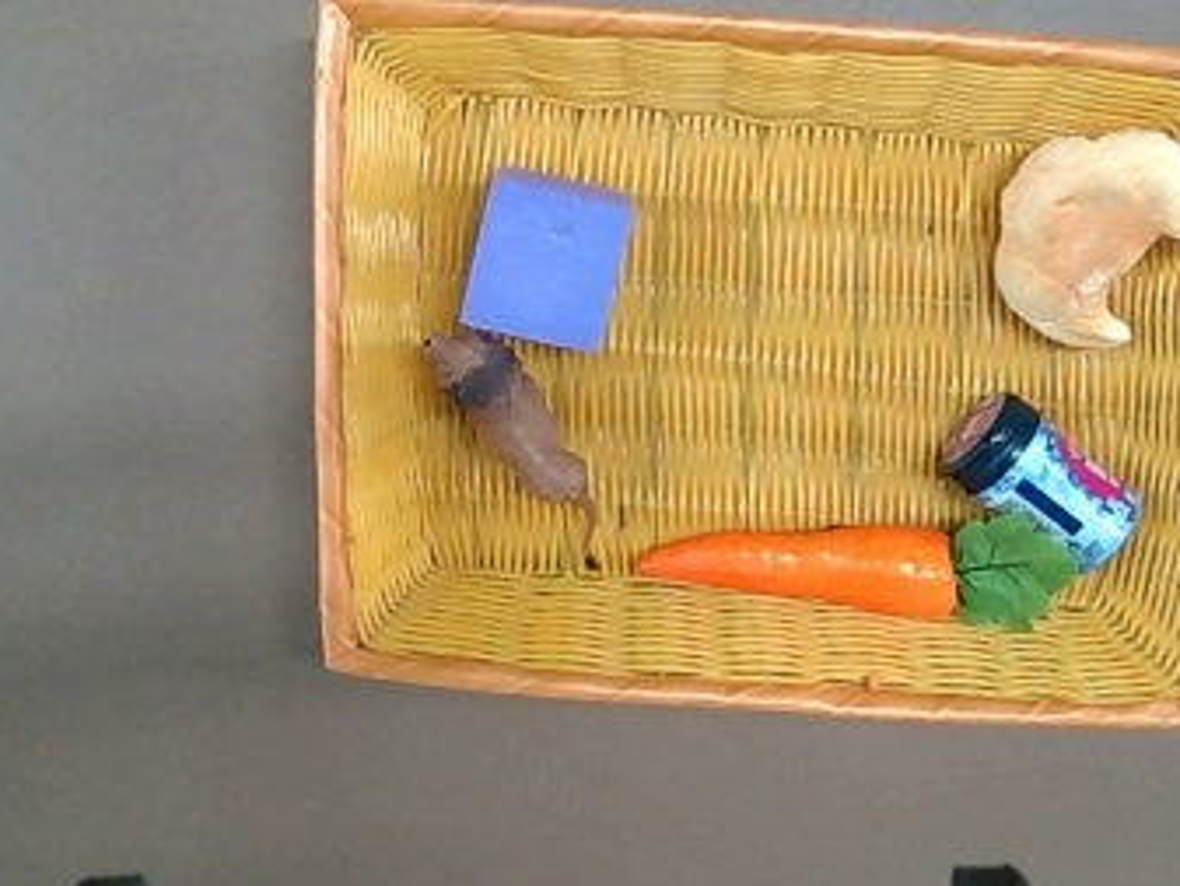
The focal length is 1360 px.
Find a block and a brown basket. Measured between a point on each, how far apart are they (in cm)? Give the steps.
Block: pixel (551, 236), depth ≈ 55.3 cm
Brown basket: pixel (807, 323), depth ≈ 61.9 cm
Gap in the image plane ≈ 11.6 cm
Depth gap = 61.9 - 55.3 = 6.6 cm
Distance = sqrt(gap in the image plane^2 + depth gap^2) = sqrt(11.6^2 + 6.6^2) = 13.3 cm
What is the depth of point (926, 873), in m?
0.655
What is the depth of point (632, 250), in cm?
61.3
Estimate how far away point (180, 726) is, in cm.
64.8
